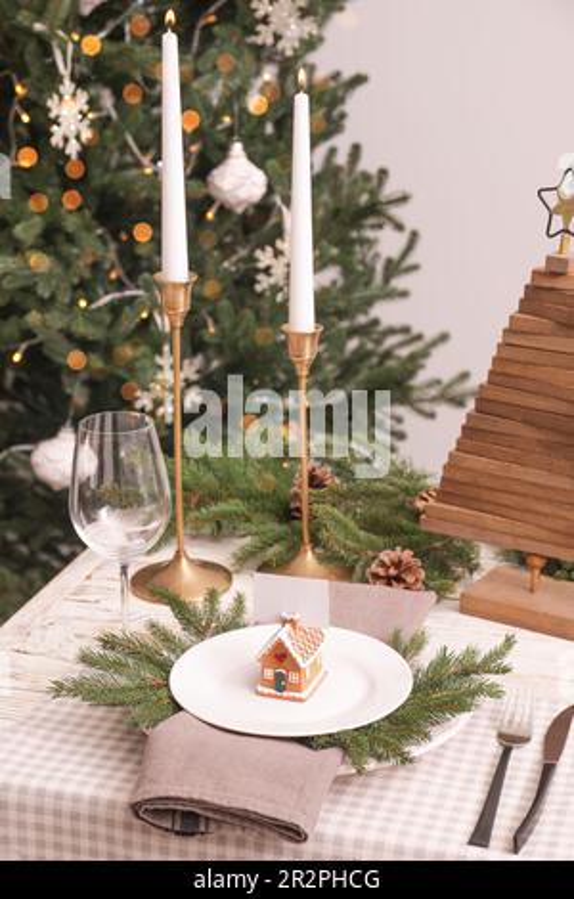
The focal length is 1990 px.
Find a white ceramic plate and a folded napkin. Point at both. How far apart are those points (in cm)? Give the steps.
White ceramic plate: at (264, 716), depth ≈ 159.2 cm
Folded napkin: at (230, 781), depth ≈ 150.3 cm
Offset in the image plane ≈ 4.5 cm
Depth offset = 159.2 - 150.3 = 8.9 cm
Distance = sqrt(offset in the image plane^2 + depth offset^2) = sqrt(4.5^2 + 8.9^2) = 10.0 cm
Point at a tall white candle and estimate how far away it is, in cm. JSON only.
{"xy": [173, 163], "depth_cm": 187.0}
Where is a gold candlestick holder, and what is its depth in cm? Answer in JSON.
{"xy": [178, 565], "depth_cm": 192.7}
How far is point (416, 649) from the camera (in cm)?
169.9
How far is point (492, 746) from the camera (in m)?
1.618
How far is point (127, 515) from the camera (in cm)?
175.5
